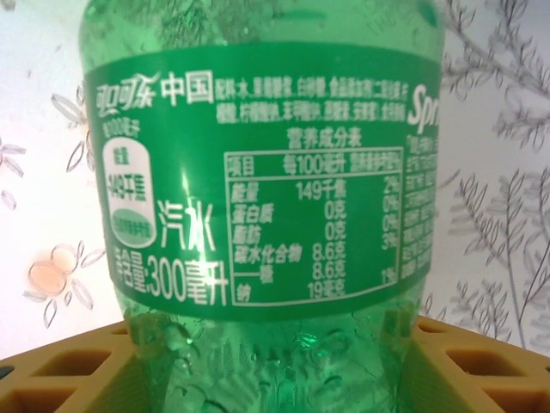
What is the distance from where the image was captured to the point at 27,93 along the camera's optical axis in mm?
100

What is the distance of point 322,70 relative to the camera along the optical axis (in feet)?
0.17

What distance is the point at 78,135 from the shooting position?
10.3 centimetres

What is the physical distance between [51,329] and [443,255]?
0.14 m

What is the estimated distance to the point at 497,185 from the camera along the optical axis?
10.2 centimetres

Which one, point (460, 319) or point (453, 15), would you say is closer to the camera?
point (453, 15)

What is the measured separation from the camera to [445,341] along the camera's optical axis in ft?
0.24

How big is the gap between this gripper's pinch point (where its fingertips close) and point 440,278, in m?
0.06

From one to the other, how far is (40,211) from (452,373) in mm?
121

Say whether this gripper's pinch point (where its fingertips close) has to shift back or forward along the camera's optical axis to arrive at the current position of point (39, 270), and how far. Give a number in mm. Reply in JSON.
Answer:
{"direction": "forward", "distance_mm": 19}

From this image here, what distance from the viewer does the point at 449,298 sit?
111 mm

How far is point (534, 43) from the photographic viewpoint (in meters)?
0.09

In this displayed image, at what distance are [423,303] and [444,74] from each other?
72 mm

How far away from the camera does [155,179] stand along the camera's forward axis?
54 millimetres

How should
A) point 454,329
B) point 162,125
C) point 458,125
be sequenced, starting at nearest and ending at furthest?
1. point 162,125
2. point 454,329
3. point 458,125

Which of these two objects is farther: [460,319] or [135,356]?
[460,319]

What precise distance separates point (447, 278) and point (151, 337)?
0.301 feet

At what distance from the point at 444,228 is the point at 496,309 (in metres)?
0.03

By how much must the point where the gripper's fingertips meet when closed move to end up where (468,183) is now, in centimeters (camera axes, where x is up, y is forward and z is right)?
(4.1, 0.9, 5.8)

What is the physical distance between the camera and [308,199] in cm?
5.3

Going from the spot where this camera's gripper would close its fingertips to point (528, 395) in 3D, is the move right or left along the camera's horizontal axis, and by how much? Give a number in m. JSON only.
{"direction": "right", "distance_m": 0.043}

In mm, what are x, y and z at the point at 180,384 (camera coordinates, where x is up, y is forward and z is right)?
(-32, 61, -17)

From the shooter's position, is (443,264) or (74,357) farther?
(443,264)

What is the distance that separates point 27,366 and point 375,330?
0.218ft

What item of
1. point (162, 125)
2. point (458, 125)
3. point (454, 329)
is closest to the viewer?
point (162, 125)

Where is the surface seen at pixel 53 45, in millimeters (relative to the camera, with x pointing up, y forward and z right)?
(46, 97, -64)

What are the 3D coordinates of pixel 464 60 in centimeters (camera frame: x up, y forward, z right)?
(4.1, 9.5, 5.3)
